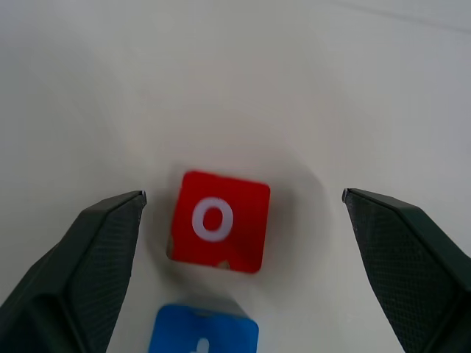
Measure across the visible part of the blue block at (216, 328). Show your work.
Real span ≈ 3.3 cm
Edges: (153, 328), (258, 328)
Span in pixels = 258 - 153 = 105 px
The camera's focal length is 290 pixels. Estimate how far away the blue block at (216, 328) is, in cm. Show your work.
Distance = focal length * real span / span in pixels = 290 * 3.3 / 105 = 9.1 cm
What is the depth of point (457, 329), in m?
0.056
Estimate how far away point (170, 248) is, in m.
0.097
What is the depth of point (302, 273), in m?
0.105
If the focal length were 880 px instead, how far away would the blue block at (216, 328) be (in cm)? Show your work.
Distance = focal length * real span / span in pixels = 880 * 3.3 / 105 = 27.7 cm
